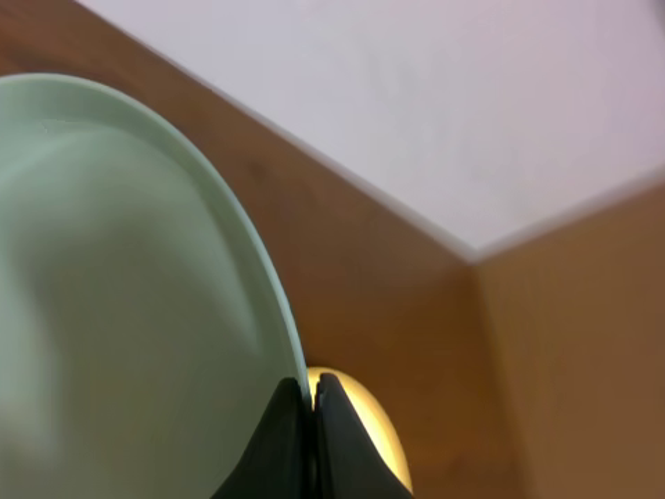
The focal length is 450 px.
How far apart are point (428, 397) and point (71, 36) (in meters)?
0.517

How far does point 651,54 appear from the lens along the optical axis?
50.4cm

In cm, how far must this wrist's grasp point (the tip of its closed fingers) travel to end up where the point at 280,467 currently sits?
3.5

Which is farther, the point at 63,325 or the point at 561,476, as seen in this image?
the point at 561,476

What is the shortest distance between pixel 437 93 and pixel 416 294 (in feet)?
0.832

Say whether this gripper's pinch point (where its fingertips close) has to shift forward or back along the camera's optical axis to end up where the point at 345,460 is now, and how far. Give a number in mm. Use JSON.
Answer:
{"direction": "back", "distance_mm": 34}

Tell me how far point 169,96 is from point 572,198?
0.601 meters

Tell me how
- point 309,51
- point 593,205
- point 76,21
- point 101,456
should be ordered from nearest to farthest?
point 101,456, point 76,21, point 309,51, point 593,205

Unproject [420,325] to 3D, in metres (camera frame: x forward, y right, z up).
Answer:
(0.585, 0.111, -0.096)

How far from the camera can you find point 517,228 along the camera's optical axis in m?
0.769

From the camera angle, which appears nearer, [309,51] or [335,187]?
[309,51]

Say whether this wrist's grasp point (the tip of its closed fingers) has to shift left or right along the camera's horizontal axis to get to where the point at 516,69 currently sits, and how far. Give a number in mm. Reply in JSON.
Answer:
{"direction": "right", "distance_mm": 208}

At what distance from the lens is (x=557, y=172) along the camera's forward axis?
0.658m

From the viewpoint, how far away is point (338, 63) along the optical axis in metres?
0.480

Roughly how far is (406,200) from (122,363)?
603mm

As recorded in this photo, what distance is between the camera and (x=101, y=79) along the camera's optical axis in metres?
0.383

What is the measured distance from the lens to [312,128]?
0.554 meters

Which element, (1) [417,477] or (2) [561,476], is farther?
(2) [561,476]

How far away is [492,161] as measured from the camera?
0.631m

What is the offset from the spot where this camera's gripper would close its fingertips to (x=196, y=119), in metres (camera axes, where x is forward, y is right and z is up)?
(0.353, -0.132, 0.167)

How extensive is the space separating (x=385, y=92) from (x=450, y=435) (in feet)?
1.313

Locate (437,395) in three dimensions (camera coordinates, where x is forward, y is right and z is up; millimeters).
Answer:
(541, 122, -172)

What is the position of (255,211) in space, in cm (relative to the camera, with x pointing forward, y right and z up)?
(45.3, -7.9, 3.9)

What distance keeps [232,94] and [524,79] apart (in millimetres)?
329

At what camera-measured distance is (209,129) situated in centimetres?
45.7

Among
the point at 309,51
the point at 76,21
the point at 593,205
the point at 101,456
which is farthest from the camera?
the point at 593,205

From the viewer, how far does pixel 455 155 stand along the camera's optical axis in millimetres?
615
